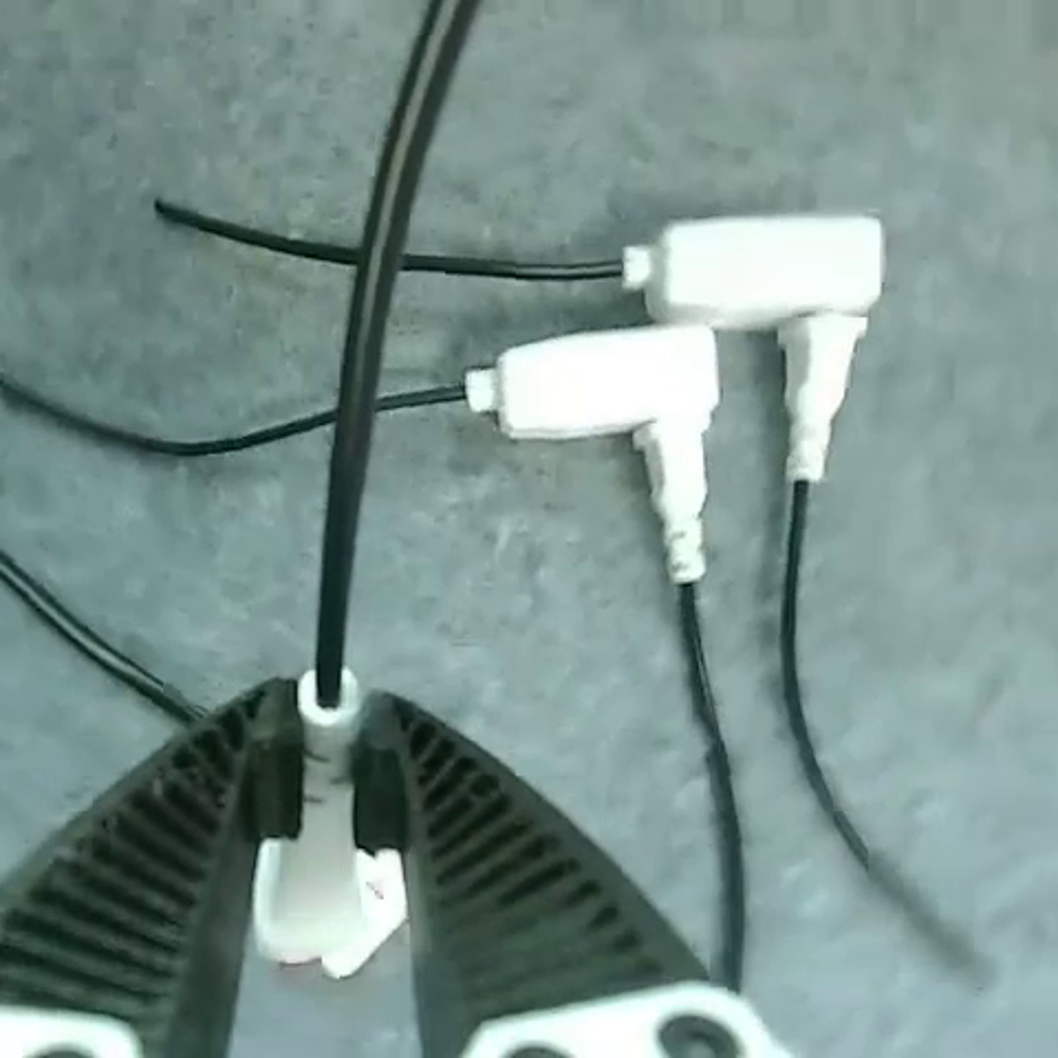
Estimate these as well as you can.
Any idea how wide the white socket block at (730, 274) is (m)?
I'd say 0.024 meters.
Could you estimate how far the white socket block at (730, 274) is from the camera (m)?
I'd say 0.223 meters.
